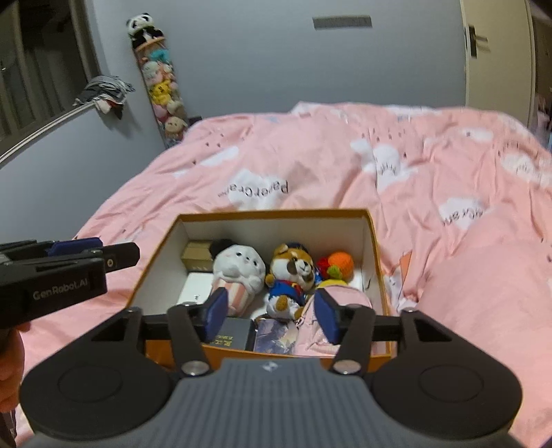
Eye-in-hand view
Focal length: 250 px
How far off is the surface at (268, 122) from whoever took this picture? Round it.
It's about 89 cm away.
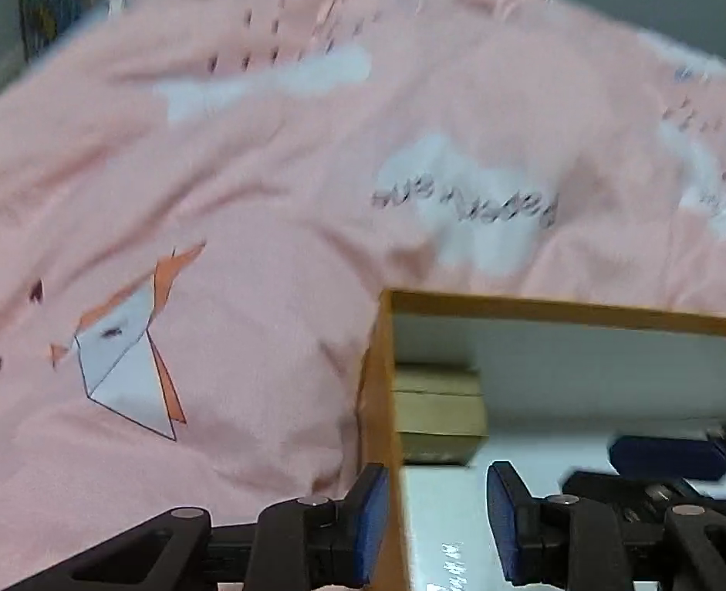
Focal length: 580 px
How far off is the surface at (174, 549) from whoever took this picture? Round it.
It's about 8 cm away.
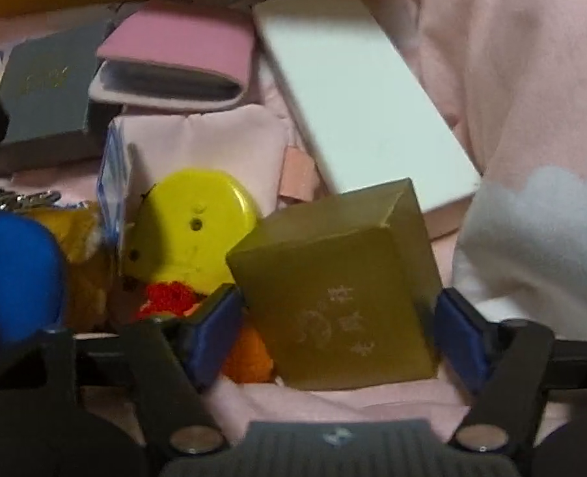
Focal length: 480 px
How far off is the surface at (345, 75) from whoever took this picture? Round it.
It's about 22 cm away.
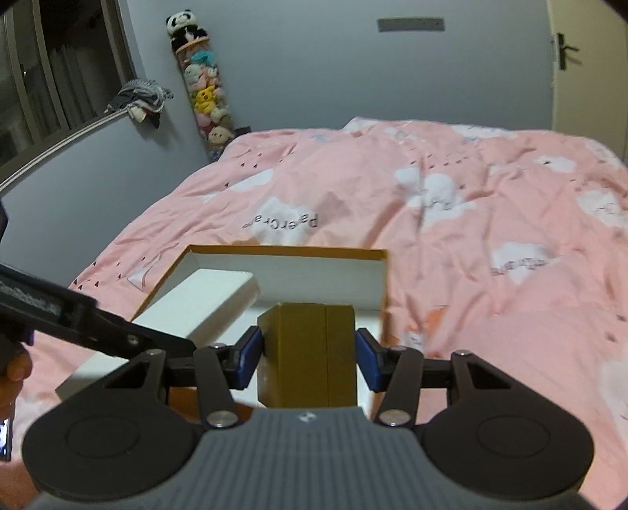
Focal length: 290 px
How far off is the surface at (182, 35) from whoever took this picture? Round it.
It's about 149 cm away.
